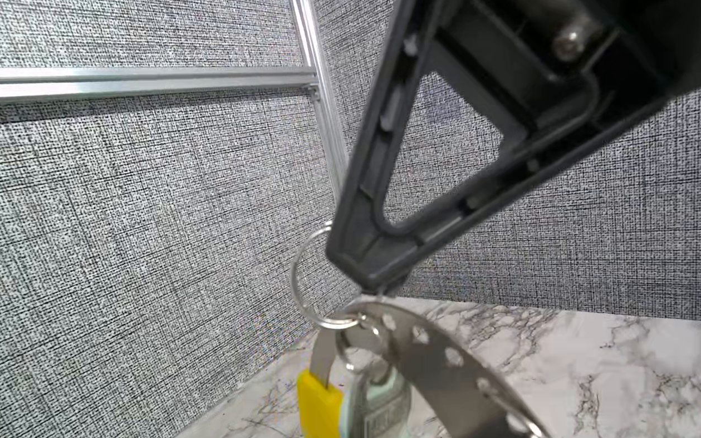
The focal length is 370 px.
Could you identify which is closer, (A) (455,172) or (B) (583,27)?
(B) (583,27)

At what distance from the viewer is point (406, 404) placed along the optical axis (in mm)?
92

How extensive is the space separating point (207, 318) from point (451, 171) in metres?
0.512

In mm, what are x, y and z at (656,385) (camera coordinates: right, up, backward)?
(347, -177, -391)

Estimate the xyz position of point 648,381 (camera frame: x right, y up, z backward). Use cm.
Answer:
(34.7, -17.6, -40.1)

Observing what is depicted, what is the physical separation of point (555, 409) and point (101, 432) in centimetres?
59.4

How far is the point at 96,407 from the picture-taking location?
51.2cm

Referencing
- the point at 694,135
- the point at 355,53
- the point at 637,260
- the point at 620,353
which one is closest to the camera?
the point at 620,353

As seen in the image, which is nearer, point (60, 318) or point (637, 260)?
point (60, 318)

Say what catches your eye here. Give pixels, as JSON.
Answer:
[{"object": "pale silvery key", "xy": [382, 424]}, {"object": "keyring", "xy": [455, 372]}]

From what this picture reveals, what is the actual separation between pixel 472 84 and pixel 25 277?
0.582 m

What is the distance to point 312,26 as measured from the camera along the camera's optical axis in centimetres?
82.8

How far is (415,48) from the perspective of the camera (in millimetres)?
85

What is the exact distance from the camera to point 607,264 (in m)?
0.593

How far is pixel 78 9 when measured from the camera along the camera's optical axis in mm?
543

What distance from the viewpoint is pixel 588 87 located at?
0.273 feet

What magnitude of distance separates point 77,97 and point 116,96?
0.161ft

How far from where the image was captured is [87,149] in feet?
1.765
